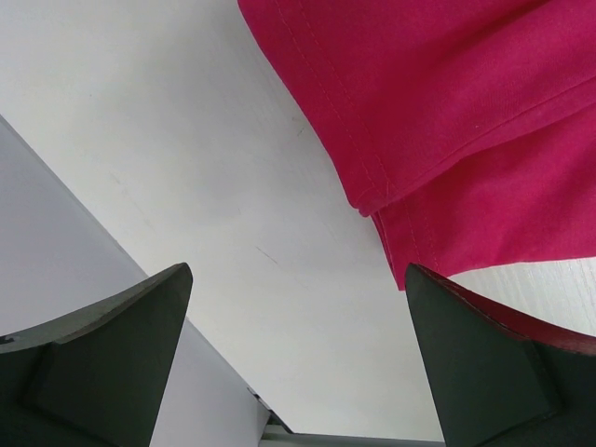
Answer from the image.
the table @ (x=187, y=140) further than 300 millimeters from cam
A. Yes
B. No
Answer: B. No
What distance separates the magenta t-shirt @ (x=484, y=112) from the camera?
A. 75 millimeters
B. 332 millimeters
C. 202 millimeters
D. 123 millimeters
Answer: D. 123 millimeters
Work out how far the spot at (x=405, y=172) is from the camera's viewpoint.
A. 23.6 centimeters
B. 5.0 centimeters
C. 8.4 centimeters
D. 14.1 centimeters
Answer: D. 14.1 centimeters
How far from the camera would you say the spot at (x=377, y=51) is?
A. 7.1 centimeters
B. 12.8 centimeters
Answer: B. 12.8 centimeters
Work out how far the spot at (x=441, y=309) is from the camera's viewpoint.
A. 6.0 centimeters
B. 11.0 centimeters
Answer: B. 11.0 centimeters
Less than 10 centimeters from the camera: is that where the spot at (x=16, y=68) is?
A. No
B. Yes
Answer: A. No
